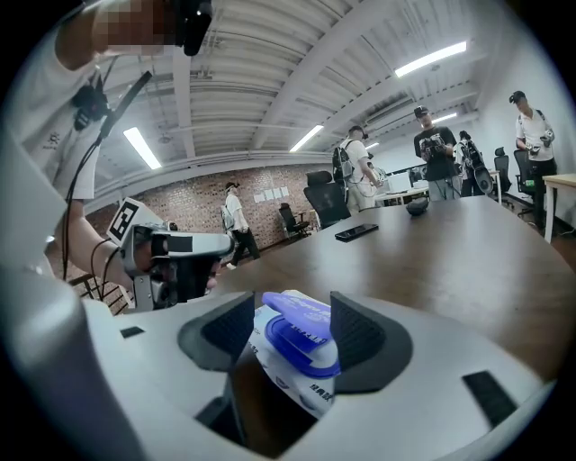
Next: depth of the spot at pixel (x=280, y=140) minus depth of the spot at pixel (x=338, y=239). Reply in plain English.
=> 3.08 m behind.
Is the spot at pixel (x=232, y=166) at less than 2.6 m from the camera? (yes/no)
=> no
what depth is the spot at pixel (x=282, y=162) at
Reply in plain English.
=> 4.11 m from the camera.
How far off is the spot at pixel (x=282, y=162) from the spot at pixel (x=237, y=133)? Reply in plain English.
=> Looks like 1.70 m.
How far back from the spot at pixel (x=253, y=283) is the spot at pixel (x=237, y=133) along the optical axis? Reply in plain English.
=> Looks like 2.40 m.
